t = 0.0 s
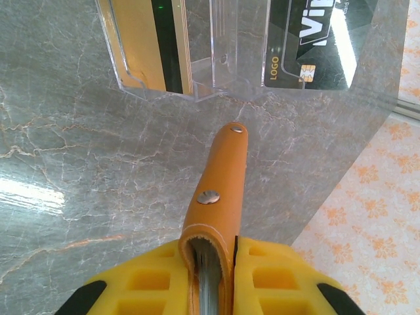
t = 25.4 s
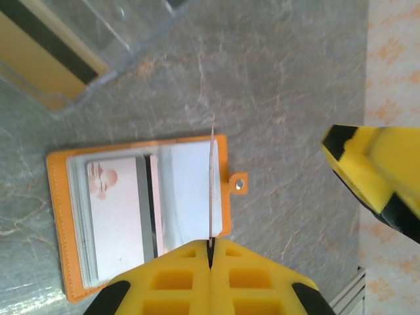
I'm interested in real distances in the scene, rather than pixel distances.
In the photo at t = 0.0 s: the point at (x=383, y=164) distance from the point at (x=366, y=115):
20.8 centimetres
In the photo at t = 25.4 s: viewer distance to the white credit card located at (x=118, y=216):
19.0 centimetres
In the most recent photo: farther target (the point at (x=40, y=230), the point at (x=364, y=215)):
the point at (x=364, y=215)
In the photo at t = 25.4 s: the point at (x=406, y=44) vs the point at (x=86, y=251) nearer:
the point at (x=86, y=251)
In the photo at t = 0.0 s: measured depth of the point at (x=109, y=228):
24.4 centimetres
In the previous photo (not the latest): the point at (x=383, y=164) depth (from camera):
67.5 centimetres
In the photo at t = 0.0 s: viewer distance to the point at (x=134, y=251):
28.5 centimetres
